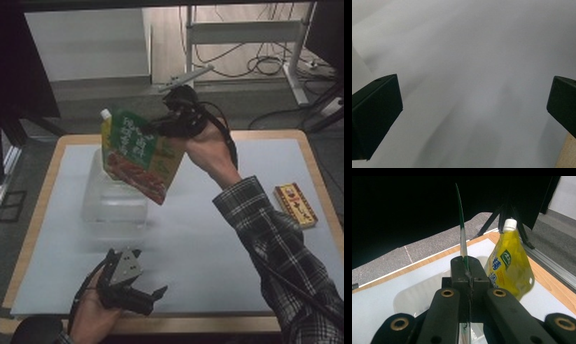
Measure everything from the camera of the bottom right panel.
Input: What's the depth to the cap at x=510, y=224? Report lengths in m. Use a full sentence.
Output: The cap at x=510, y=224 has a depth from the camera of 0.264m.
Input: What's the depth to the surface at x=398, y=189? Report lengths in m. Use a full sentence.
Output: The surface at x=398, y=189 has a depth from the camera of 1.015m.
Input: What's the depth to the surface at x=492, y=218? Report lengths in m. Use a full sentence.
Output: The surface at x=492, y=218 has a depth from the camera of 1.453m.
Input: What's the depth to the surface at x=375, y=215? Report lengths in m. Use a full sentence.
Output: The surface at x=375, y=215 has a depth from the camera of 1.030m.
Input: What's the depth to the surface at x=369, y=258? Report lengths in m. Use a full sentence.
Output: The surface at x=369, y=258 has a depth from the camera of 1.240m.
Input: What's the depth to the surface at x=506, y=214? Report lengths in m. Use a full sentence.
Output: The surface at x=506, y=214 has a depth from the camera of 1.455m.
